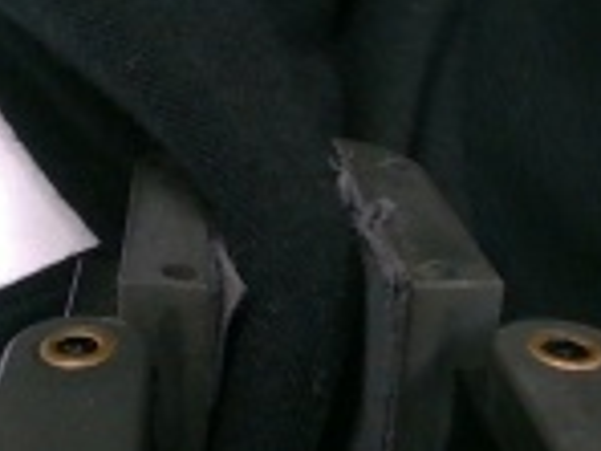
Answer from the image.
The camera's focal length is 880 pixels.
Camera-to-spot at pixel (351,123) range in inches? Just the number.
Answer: 4.5
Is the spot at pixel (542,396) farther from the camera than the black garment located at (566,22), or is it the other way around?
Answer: black garment located at (566,22)
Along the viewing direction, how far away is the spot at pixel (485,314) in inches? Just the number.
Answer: 3.1
